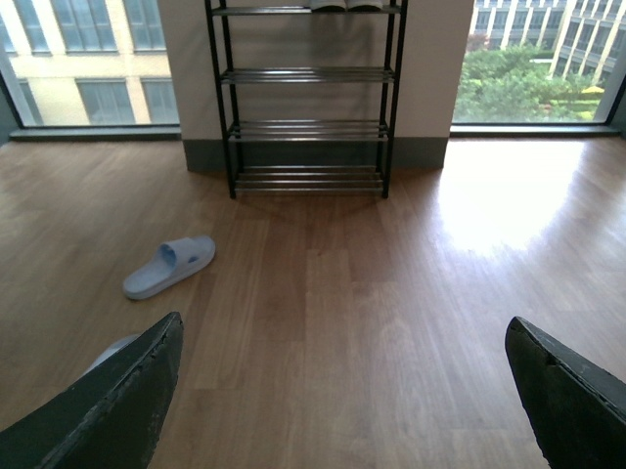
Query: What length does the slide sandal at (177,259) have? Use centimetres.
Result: Around 23.2 centimetres, longest side.
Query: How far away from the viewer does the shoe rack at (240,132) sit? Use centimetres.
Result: Around 126.6 centimetres.
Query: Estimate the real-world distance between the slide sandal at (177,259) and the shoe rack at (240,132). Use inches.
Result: approx 21.8 inches
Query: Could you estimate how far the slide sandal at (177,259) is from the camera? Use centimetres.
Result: I'd estimate 88.5 centimetres.
